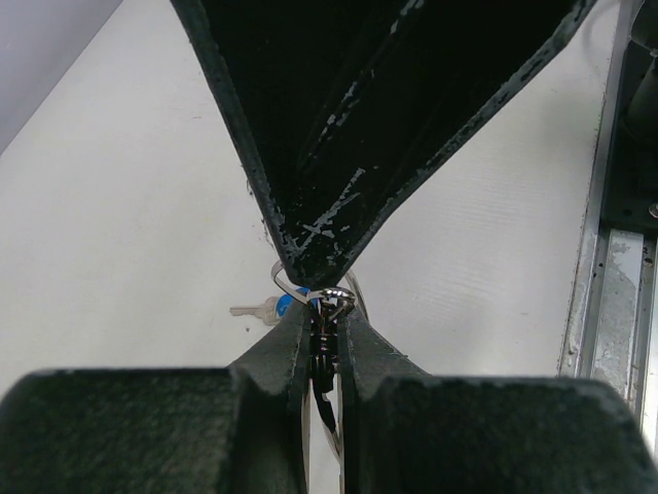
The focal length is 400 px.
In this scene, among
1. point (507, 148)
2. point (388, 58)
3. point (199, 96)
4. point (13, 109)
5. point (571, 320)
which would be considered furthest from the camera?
point (13, 109)

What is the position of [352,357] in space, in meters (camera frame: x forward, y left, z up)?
(0.086, -0.005, -0.023)

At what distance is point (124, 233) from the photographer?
0.427 meters

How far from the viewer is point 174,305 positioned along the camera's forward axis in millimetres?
372

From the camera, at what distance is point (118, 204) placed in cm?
44.8

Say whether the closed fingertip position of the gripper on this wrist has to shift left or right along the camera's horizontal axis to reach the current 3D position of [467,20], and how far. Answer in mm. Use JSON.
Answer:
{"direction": "right", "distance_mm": 24}

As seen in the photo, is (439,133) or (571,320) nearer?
(439,133)

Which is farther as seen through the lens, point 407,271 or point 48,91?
point 48,91

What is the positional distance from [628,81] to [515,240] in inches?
7.19

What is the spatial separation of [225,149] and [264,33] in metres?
0.399

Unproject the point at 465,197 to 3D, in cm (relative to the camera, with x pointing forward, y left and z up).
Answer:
(34.6, -11.7, 4.6)

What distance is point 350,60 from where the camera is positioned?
0.071 meters

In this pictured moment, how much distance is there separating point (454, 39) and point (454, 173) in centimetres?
30.3

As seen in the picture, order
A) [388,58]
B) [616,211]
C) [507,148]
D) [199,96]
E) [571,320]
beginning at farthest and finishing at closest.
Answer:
[199,96], [507,148], [616,211], [571,320], [388,58]

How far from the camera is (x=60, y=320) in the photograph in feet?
1.304

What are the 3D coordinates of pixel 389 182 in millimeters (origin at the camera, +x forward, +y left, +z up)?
(89, -13, 15)

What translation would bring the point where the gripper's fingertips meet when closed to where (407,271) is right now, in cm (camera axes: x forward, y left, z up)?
(18.0, -6.4, 0.2)

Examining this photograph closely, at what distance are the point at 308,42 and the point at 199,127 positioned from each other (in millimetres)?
442

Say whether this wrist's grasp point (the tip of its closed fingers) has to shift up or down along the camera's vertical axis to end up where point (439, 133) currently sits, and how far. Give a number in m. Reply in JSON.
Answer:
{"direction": "up", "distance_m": 0.042}

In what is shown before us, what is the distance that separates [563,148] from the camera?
0.343 meters

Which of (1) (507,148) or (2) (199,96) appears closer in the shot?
(1) (507,148)

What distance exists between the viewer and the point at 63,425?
31 mm

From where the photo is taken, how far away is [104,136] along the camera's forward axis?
1.671ft

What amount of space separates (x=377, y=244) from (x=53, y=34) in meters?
0.611

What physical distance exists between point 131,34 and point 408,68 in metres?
0.682

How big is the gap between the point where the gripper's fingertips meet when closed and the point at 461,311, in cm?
18.7

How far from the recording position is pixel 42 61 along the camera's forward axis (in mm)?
592
